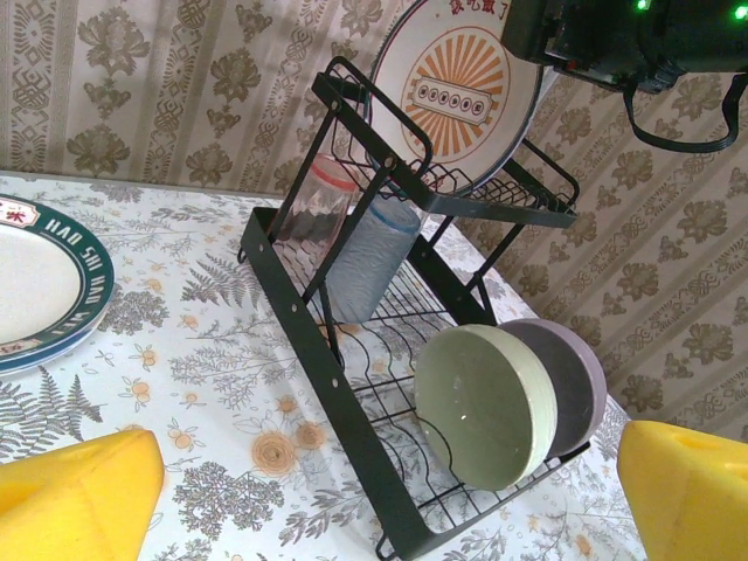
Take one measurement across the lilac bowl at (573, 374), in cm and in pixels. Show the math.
Physical size ~ 13.1 cm
Edge pixels: (540, 319), (585, 442)
Apparent size = sqrt((585 - 540)**2 + (442 - 319)**2) = 131 px
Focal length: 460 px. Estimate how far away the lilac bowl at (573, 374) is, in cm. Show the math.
Distance from the camera = focal length * physical size / apparent size = 460 * 13.1 / 131 = 46.0 cm
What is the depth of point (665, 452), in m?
0.078
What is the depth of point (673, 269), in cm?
74.3
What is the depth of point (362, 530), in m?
0.391
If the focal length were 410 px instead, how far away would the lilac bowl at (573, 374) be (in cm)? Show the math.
Distance from the camera = focal length * physical size / apparent size = 410 * 13.1 / 131 = 41.0 cm
